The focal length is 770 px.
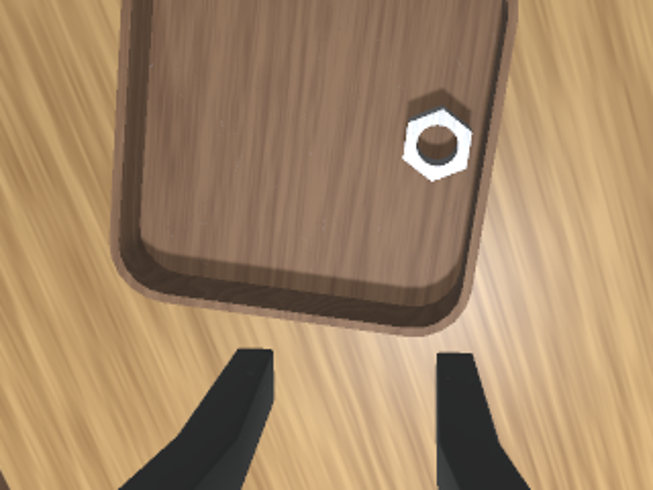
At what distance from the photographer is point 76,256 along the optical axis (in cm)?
26.7

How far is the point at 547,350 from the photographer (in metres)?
0.26

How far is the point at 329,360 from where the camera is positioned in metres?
0.27

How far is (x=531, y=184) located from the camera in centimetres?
23.8

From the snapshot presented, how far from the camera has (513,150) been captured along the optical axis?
0.773 ft

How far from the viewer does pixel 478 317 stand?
0.26 metres

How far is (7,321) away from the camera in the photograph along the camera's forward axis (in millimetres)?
278
